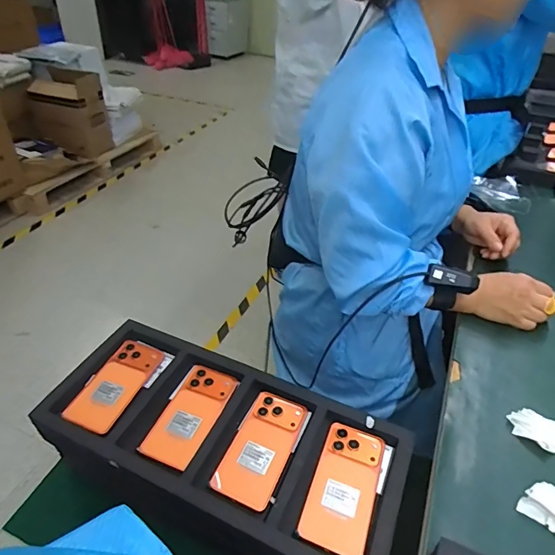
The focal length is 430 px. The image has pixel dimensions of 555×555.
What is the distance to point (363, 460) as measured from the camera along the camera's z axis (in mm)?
566

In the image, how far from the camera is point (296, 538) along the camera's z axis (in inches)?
19.10

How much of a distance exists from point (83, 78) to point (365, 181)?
2085mm

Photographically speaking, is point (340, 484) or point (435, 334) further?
point (435, 334)

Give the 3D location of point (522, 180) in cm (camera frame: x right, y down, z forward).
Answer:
(56.9, -22.6, 105.9)

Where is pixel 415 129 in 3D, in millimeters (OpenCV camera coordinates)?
(183, -197, 600)

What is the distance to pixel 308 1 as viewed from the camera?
1287 mm

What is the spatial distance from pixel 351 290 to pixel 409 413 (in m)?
0.351

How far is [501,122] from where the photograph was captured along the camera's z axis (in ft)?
3.406

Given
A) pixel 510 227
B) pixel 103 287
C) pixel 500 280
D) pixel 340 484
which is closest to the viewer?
pixel 340 484

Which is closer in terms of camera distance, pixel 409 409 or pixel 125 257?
pixel 409 409

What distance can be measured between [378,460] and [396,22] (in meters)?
0.612

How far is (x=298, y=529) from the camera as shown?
49.1 centimetres

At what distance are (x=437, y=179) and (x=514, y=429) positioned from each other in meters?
0.368

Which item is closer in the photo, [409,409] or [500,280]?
[500,280]

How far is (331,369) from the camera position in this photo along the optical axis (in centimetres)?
85.9

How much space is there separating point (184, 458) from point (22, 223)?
76.88 inches

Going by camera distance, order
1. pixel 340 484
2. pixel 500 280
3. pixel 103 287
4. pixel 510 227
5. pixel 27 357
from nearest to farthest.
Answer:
pixel 340 484 → pixel 500 280 → pixel 510 227 → pixel 27 357 → pixel 103 287

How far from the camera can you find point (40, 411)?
0.578m

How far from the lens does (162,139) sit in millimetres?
2721

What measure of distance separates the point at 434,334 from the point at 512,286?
0.239 m

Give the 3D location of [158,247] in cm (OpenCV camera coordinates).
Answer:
(-62.4, -15.7, 224.6)

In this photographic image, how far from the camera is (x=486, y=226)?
32.31 inches
